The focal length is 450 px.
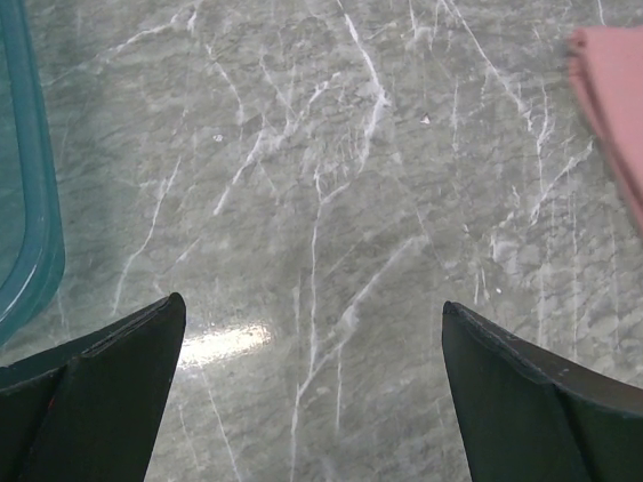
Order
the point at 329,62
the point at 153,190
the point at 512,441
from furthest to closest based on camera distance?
the point at 329,62 → the point at 153,190 → the point at 512,441

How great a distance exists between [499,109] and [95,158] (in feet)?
1.133

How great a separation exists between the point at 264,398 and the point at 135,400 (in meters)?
0.209

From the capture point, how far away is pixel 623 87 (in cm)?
40.3

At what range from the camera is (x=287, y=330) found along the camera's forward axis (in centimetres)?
32.5

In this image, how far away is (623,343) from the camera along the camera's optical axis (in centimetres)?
34.2

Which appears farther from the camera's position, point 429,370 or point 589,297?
point 589,297

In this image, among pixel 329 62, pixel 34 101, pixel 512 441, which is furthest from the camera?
pixel 329 62

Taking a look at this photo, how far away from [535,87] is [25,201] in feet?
1.361

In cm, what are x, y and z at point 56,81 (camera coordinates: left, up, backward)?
(21.9, 13.1, -37.4)

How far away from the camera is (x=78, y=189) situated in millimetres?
347

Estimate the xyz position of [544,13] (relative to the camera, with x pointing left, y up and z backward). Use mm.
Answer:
(-220, 225, -441)

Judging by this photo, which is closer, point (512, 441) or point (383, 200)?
point (512, 441)

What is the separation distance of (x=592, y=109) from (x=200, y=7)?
1.207 ft

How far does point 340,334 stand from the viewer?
1.075 ft

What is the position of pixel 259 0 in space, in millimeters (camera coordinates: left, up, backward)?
(56, 221, -417)

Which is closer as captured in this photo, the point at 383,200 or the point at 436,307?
the point at 436,307

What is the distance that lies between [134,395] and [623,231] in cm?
40.3

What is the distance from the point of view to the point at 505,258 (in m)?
0.356

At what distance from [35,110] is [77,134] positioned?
0.092 meters

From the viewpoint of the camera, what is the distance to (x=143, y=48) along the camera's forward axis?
391 mm

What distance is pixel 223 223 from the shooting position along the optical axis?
34.7 cm

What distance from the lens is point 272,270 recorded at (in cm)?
33.9
